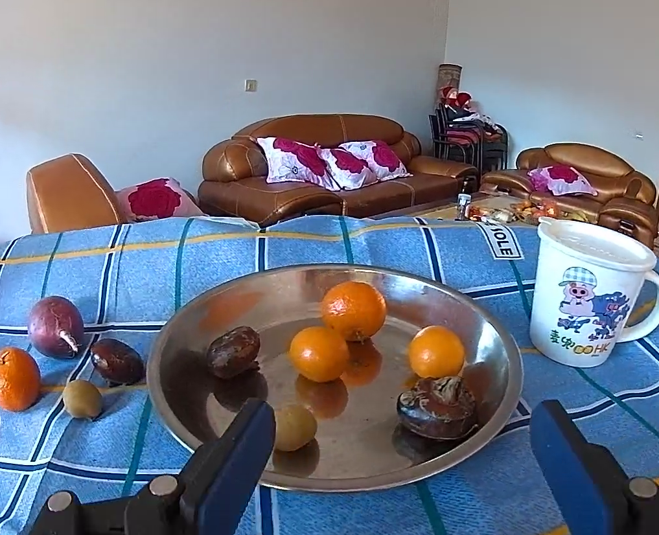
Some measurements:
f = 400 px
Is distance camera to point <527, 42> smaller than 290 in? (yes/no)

yes

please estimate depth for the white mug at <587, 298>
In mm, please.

Roughly 235 mm from the viewpoint.

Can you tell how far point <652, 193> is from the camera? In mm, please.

Roughly 2626 mm.

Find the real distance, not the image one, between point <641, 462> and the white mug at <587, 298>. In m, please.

Around 0.123 m, point to point.

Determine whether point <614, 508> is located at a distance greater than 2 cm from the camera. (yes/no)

yes

